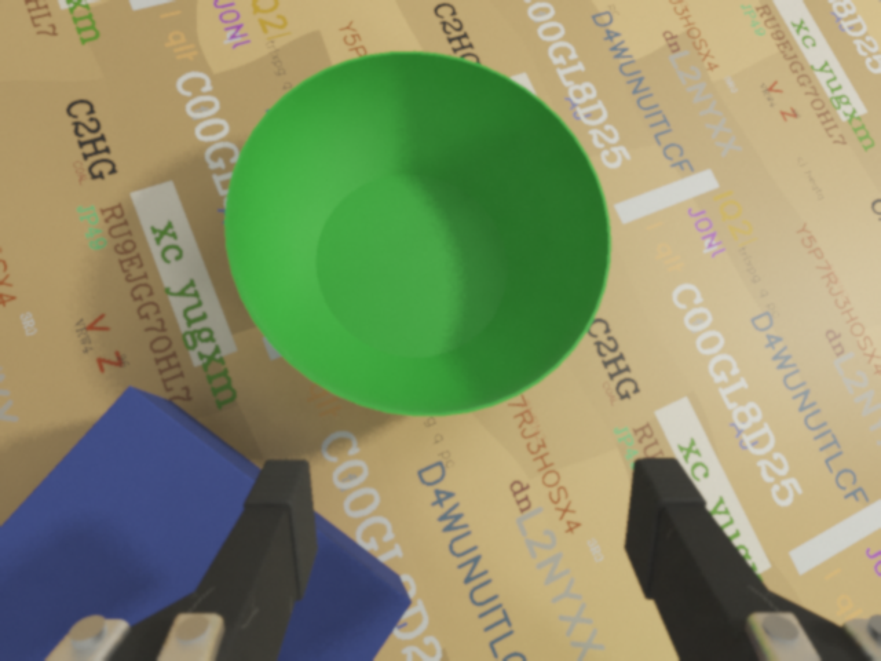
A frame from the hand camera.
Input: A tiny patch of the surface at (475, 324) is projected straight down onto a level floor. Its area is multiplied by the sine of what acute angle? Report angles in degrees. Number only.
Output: 89
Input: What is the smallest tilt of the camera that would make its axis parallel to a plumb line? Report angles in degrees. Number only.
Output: 15
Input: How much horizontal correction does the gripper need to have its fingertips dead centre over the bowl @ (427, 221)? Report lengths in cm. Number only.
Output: 9
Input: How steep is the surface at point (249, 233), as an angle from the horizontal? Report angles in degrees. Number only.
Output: 66
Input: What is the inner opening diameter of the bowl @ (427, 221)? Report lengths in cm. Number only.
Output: 13
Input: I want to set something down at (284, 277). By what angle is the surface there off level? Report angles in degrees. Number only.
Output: 49
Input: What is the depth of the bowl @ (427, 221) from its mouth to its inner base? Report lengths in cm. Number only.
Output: 4
